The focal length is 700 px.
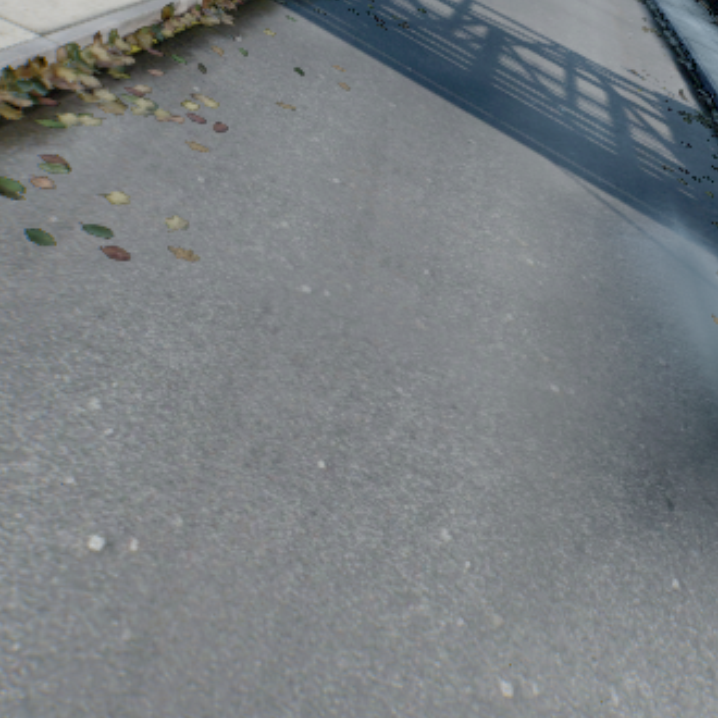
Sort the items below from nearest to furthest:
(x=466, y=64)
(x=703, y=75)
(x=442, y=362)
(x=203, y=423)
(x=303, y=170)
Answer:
(x=203, y=423) < (x=442, y=362) < (x=303, y=170) < (x=466, y=64) < (x=703, y=75)

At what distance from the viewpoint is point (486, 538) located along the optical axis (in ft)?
11.5

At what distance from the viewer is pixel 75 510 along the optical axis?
9.92ft

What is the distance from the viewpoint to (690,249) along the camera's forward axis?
682cm

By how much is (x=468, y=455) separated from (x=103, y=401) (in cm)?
183

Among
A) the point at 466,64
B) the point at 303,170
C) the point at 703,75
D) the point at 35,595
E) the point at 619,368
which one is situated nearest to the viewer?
the point at 35,595

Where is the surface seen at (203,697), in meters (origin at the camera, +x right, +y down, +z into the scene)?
(-0.50, 1.11, 2.71)

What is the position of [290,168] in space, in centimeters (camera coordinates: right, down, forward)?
(-53, -150, 536)

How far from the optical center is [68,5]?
5672 millimetres

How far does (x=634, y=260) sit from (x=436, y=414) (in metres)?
3.30

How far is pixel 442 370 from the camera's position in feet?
14.0

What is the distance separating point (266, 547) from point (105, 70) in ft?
13.8

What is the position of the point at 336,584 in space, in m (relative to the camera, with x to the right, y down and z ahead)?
(-0.07, 0.89, 3.13)

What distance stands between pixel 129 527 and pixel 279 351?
4.06 feet

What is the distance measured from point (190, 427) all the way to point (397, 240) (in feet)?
7.57

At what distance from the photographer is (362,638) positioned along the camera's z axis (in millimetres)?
3012

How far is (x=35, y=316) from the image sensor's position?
3.61 metres

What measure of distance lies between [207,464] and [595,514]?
6.67 feet

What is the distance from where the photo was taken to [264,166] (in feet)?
17.3

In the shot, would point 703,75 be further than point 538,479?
Yes

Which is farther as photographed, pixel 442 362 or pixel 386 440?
pixel 442 362

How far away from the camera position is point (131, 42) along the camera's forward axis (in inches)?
235

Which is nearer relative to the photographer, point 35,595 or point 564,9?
point 35,595
